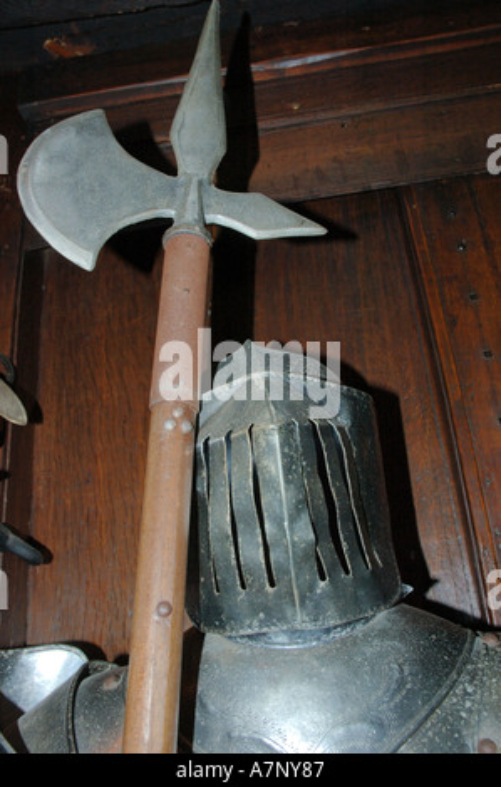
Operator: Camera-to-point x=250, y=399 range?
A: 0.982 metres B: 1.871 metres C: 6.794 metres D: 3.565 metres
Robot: A: 0.982 metres
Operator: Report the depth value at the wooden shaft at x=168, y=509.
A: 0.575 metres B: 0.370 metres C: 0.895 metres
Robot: C: 0.895 metres
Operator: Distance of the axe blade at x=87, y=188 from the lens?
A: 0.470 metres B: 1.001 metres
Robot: B: 1.001 metres
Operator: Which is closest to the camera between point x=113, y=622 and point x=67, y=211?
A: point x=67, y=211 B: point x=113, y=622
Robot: A: point x=67, y=211
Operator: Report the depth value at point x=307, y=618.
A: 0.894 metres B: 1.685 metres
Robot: A: 0.894 metres
